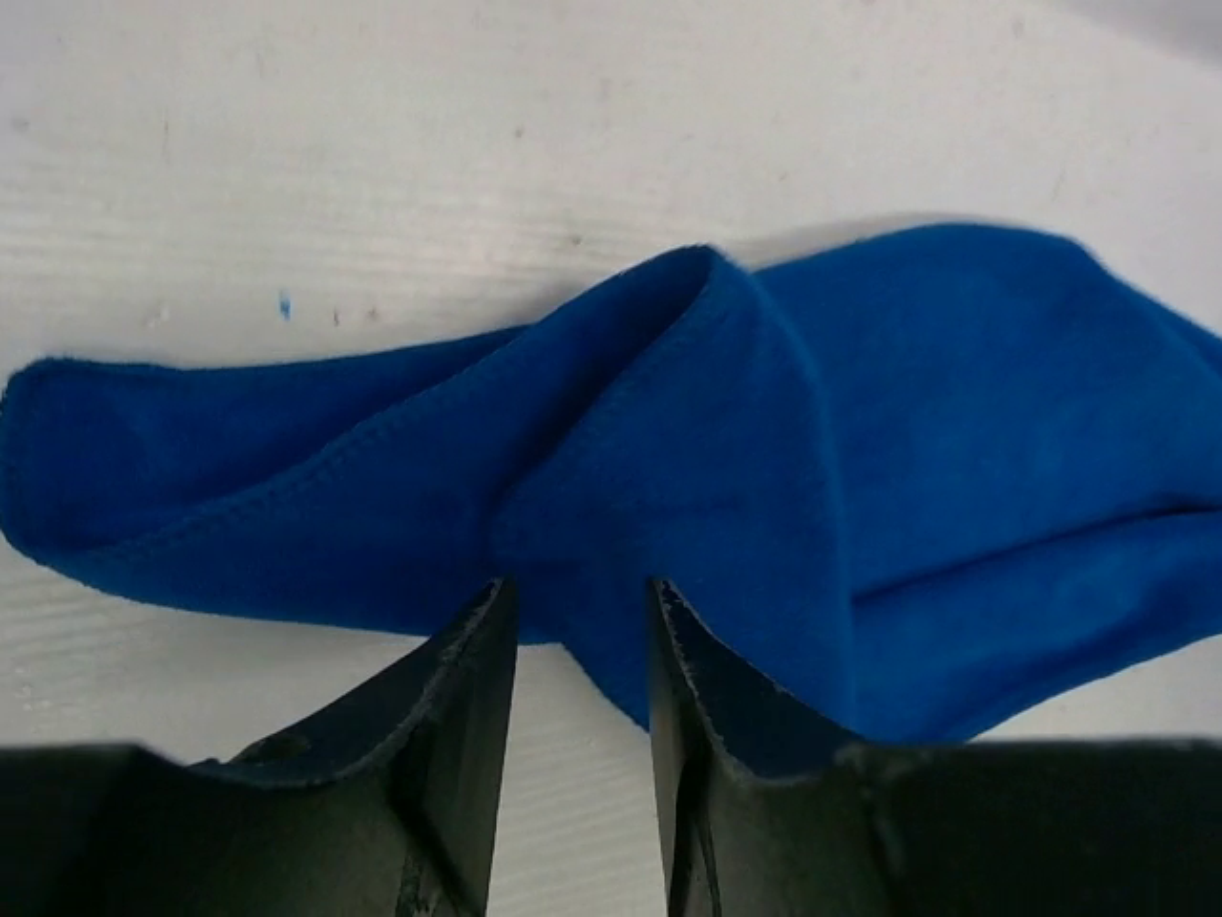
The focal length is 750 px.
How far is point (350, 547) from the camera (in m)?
0.167
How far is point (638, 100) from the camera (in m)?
0.184
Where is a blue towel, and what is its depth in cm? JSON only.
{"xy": [919, 457], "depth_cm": 23.4}
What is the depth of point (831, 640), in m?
0.220
